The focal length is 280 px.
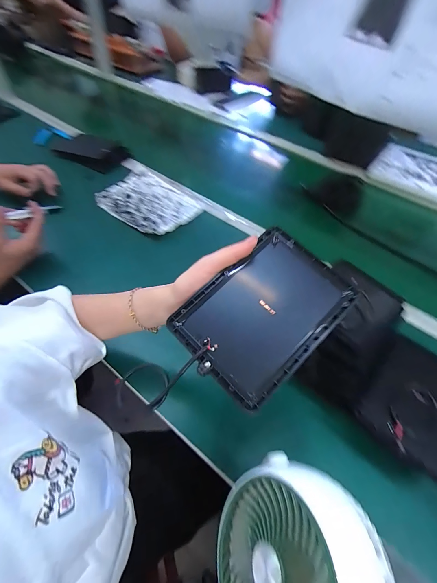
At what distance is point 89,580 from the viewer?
11.21 inches

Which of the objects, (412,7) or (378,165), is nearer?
(412,7)

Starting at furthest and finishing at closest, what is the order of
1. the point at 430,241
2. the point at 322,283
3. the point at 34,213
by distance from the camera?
the point at 430,241
the point at 34,213
the point at 322,283

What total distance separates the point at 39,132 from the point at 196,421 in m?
1.053

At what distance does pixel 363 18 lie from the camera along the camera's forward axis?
360 millimetres

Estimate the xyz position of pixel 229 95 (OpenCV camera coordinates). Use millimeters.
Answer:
(49, -890, 1288)

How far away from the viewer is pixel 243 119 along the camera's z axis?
1.122 meters

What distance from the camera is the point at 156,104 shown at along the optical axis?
1.308 metres

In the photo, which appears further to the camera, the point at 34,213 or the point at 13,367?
the point at 34,213

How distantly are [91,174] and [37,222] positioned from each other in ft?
0.993

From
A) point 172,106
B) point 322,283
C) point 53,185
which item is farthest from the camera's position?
point 172,106

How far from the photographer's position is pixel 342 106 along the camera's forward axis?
1.418ft

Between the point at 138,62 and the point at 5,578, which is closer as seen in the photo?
the point at 5,578

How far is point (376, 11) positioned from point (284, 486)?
54.3cm

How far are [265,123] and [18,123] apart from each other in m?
0.961

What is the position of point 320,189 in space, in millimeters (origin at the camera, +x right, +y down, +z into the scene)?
(275, -275, 768)

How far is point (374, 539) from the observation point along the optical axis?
0.214 meters

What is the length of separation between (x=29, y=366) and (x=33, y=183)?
59.1cm

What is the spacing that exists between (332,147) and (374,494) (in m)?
1.140

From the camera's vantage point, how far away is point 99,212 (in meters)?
0.666

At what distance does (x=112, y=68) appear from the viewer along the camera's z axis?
1496mm

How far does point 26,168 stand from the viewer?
2.146ft

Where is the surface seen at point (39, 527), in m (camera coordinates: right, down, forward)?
(-0.136, 0.180, 0.216)
